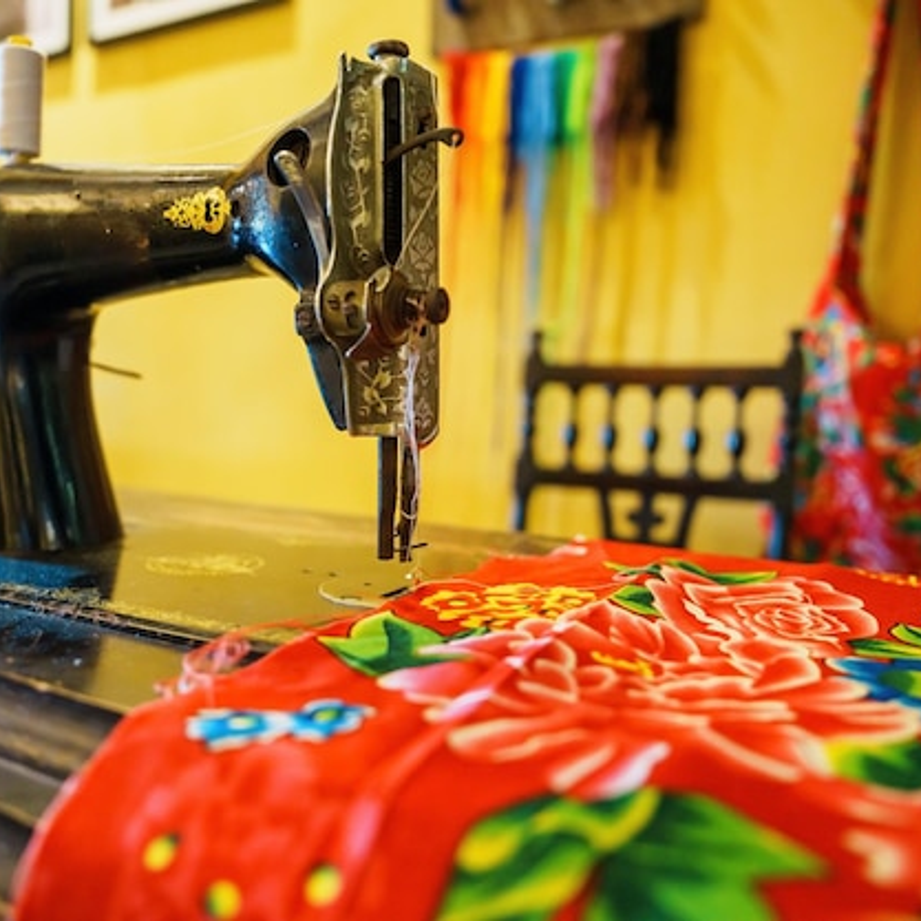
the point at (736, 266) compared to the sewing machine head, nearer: the sewing machine head
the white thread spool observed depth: 71.1cm
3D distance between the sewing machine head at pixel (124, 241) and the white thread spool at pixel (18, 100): 12.6cm
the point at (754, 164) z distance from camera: 100.5cm
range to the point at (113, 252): 65.9cm
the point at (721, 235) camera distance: 102.3cm
